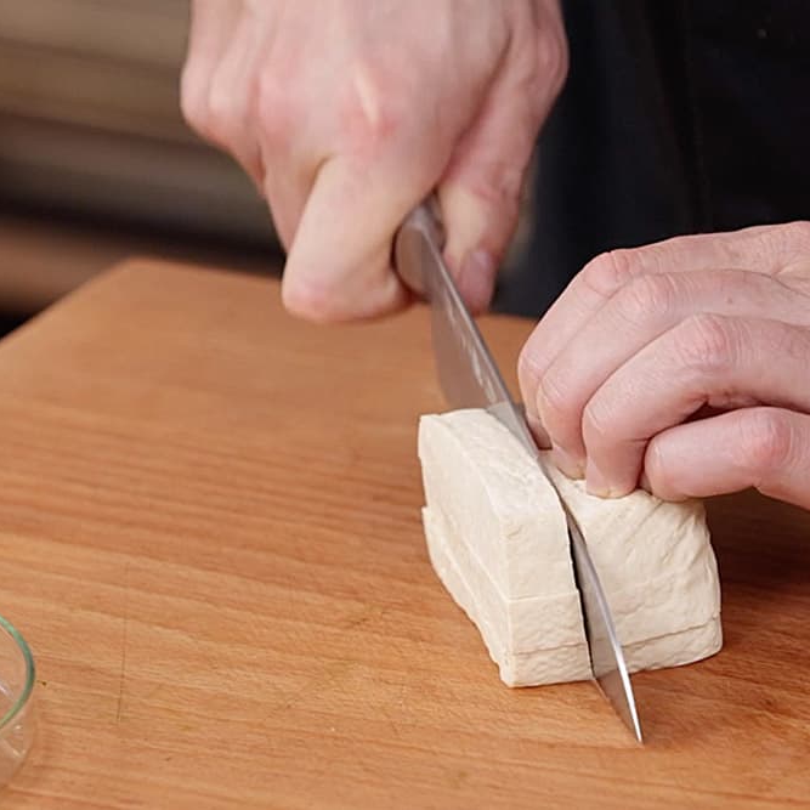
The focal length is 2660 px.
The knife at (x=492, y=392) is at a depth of 70.6cm.
